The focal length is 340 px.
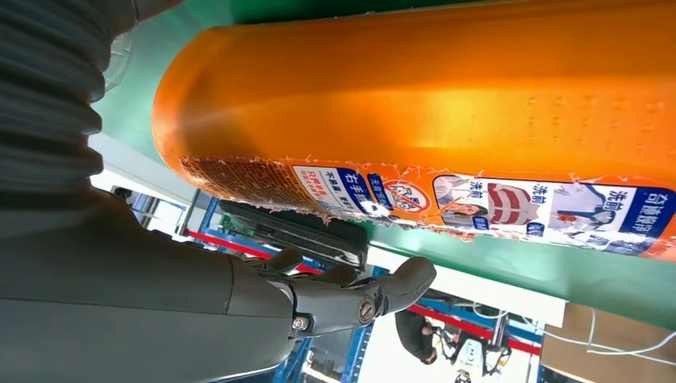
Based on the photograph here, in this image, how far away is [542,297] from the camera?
575 mm

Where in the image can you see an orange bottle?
(447,104)

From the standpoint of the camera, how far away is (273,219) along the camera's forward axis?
0.557 metres
